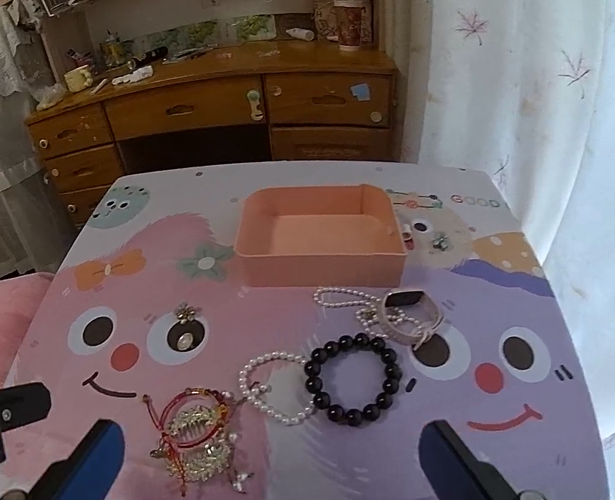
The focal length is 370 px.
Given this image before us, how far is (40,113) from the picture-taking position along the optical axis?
927mm

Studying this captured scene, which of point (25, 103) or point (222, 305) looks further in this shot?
point (25, 103)

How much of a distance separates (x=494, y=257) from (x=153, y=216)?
1.567 feet

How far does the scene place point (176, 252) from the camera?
44.6 cm

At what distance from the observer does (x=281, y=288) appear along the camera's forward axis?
39.3 cm

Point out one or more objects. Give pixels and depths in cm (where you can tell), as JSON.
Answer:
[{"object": "empty peach box", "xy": [321, 242], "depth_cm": 44.2}, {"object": "wooden desk", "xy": [211, 99], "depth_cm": 94.0}, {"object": "watch", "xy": [410, 313], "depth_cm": 36.3}, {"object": "white pearl bracelet", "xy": [273, 388]}, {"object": "black bead bracelet", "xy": [354, 379]}, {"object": "white flowered curtain", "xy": [598, 147]}]

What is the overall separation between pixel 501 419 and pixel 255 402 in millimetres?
227

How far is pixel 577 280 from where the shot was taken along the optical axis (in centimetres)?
33.1

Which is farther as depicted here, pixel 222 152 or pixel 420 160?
pixel 222 152

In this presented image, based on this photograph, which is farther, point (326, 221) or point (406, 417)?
point (326, 221)

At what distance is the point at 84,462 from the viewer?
0.229 ft

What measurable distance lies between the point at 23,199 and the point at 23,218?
74 millimetres

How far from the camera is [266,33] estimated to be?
4.134ft

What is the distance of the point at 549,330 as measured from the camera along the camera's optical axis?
34.3 cm

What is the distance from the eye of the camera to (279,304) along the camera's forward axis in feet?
1.235

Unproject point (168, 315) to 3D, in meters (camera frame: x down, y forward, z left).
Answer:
(0.068, 0.370, 0.151)

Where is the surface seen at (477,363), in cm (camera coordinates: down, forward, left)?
(10.3, 31.8, -17.0)

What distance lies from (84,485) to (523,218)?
566 millimetres
